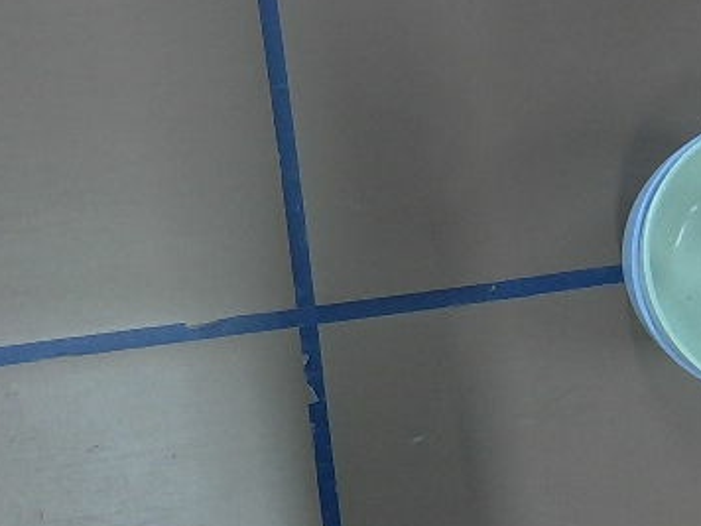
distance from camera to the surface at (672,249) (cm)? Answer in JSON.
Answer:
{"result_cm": 48.8}
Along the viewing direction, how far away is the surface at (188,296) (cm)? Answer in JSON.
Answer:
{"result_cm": 47.6}
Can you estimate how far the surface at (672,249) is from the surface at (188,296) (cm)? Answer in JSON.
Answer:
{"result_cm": 25.6}
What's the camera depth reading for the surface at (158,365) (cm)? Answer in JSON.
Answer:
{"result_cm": 47.6}
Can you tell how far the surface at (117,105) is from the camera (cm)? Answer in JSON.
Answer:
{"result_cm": 46.8}
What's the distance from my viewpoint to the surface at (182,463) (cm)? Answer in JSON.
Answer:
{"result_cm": 48.0}
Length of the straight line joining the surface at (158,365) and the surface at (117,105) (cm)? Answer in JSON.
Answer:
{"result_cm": 13.7}
